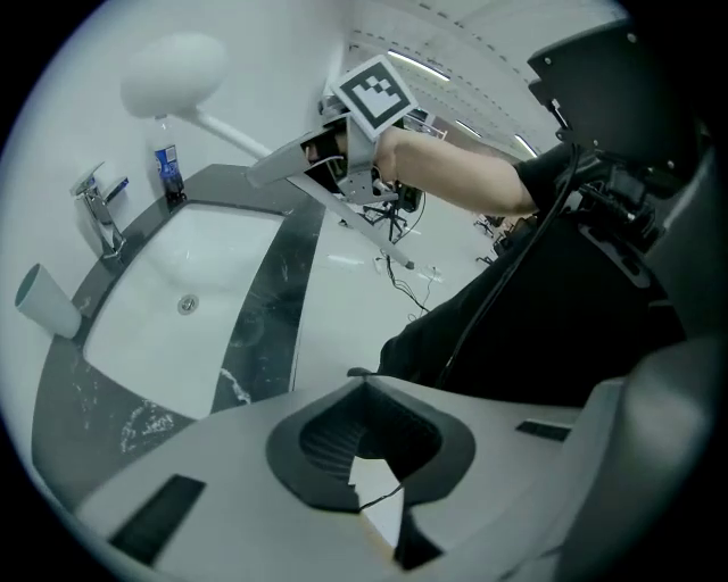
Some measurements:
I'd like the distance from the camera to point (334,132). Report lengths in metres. 0.134 metres
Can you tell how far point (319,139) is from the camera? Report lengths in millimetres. 135 millimetres
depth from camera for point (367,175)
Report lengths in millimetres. 180 millimetres
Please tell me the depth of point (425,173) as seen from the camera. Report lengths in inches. 7.5 inches
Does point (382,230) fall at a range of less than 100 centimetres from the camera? No
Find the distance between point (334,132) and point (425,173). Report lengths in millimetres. 123 millimetres
